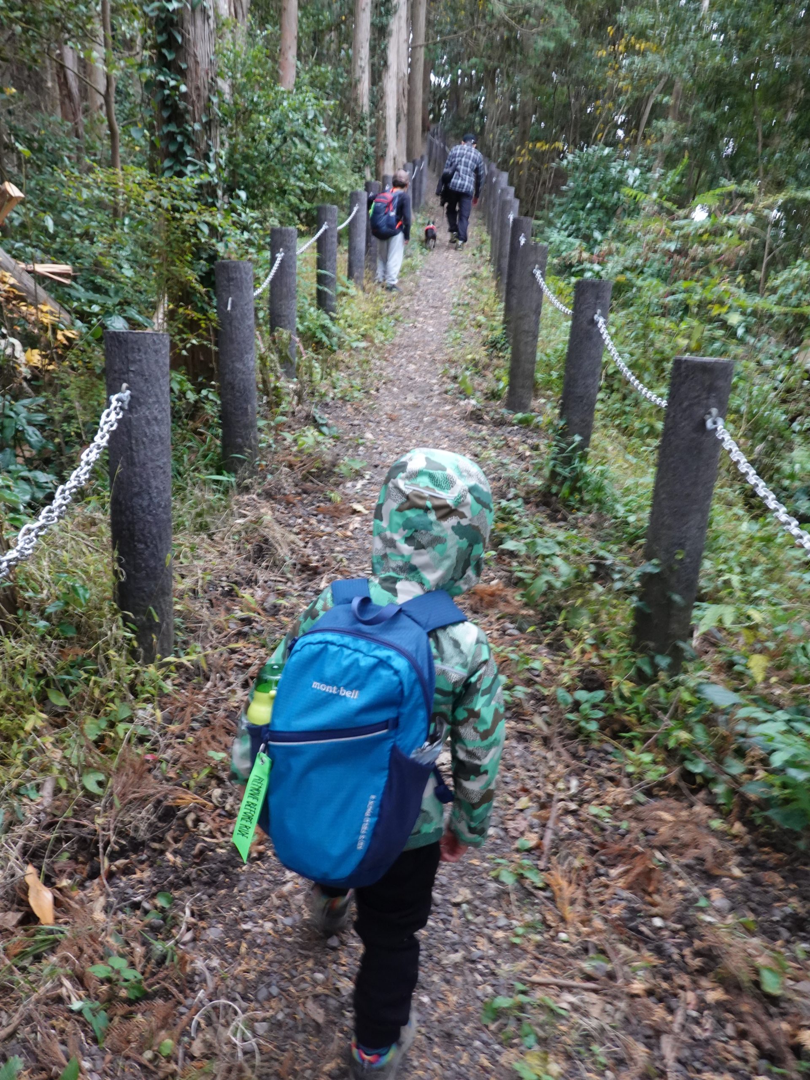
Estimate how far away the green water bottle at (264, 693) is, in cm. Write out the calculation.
Opposite edges: (270, 660), (255, 726)
Real size ≈ 15.4 cm
Size in the image = √((270 - 255)² + (726 - 660)²) = 68 px
Focal length ≈ 760 px
Distance from the camera = focal length × real size / size in the image = 760 × 15.4 / 68 = 172.1 cm
